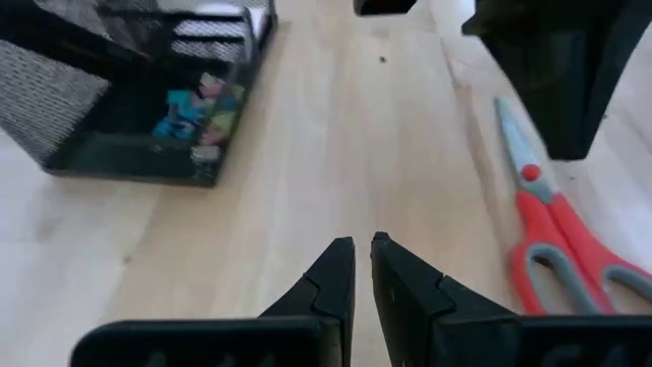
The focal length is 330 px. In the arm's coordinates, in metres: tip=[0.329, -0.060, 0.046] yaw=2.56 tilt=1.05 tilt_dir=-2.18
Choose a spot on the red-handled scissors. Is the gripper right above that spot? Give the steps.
Red-handled scissors: pixel (560, 243)
Spot straight below the gripper: (344, 308)
Gap right in the image ≈ 0.113 m
Gap up in the image ≈ 0.031 m
Image right, in the arm's axes = (cos(yaw), sin(yaw)) = (cos(2.56), sin(2.56)) = (-0.836, 0.549)
Image up, in the arm's axes = (-sin(yaw), cos(yaw)) = (-0.549, -0.836)
Move = gap right * image right + gap up * image up = 0.113 * (-0.836, 0.549) + 0.031 * (-0.549, -0.836) = (-0.111, 0.036) m
Goal = tip + move = (0.329, -0.060) + (-0.111, 0.036) = (0.218, -0.024) m
Length of the move = sqrt((-0.111)^2 + 0.036^2) = 0.117 m
Lined up (within 0.02 m)? 0.117 >= 0.02, so no
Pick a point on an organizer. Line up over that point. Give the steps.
Organizer: pixel (98, 56)
Spot straight below the gripper: (344, 308)
Gap right in the image ≈ -0.149 m
Gap up in the image ≈ 0.133 m
Image right, in the arm's axes = (cos(yaw), sin(yaw)) = (cos(2.56), sin(2.56)) = (-0.836, 0.549)
Image up, in the arm's axes = (-sin(yaw), cos(yaw)) = (-0.549, -0.836)
Move = gap right * image right + gap up * image up = -0.149 * (-0.836, 0.549) + 0.133 * (-0.549, -0.836) = (0.052, -0.193) m
Goal = tip + move = (0.329, -0.060) + (0.052, -0.193) = (0.381, -0.253) m
Length of the move = sqrt(0.052^2 + (-0.193)^2) = 0.200 m
Lined up already (within 0.02 m)? 0.200 >= 0.02, so no
